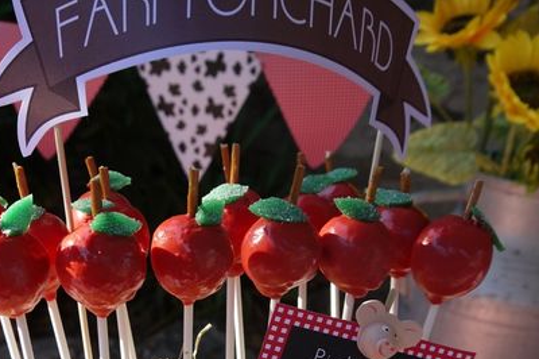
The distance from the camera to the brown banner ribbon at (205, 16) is 62 centimeters.
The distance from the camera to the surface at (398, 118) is 68 centimeters.
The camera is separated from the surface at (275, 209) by 63 centimeters.
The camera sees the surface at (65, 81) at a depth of 62 centimeters.
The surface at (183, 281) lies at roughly 62 centimeters from the camera.
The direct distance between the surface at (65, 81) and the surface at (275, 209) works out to 10 centimeters.
